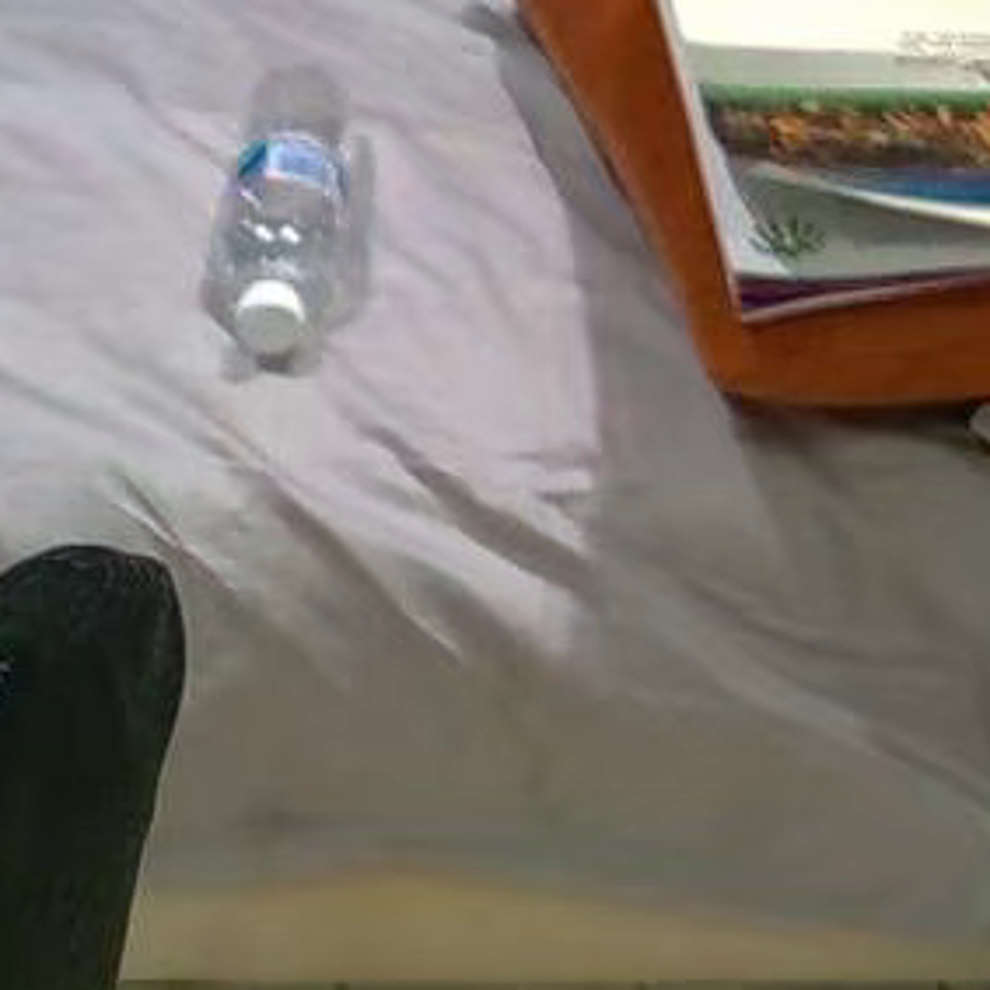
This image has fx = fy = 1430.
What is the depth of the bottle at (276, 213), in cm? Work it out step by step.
Actual span ≈ 6.1 cm
Opposite edges: (222, 209), (358, 220)
Span in pixels = sqrt((358 - 222)^2 + (220 - 209)^2) = 136 px
Distance from the camera = focal length * actual span / span in pixels = 1430 * 6.1 / 136 = 64.1 cm
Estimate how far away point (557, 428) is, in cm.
56.6
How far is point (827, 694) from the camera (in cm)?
56.0
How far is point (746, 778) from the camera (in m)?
0.569
